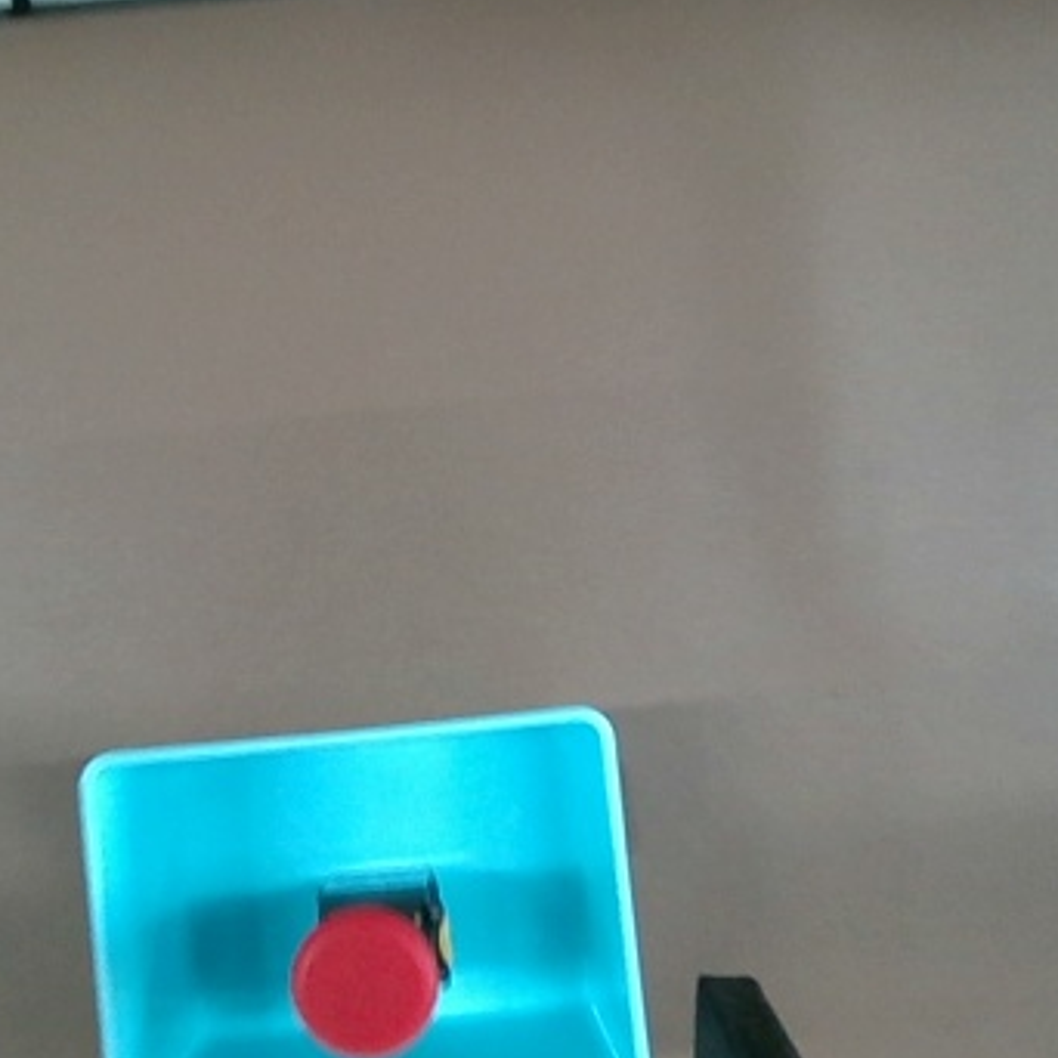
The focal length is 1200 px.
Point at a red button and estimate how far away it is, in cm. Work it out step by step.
Pixel: (363, 976)
Edge pixels: (313, 1034), (418, 929)
Apparent span = sqrt((418 - 313)^2 + (1034 - 929)^2) = 148 px
Physical span ≈ 3.7 cm
Distance from the camera = focal length * physical span / apparent span = 1200 * 3.7 / 148 = 30.0 cm
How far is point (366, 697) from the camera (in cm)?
39.0
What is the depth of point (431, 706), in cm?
38.9
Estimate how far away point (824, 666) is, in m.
0.39
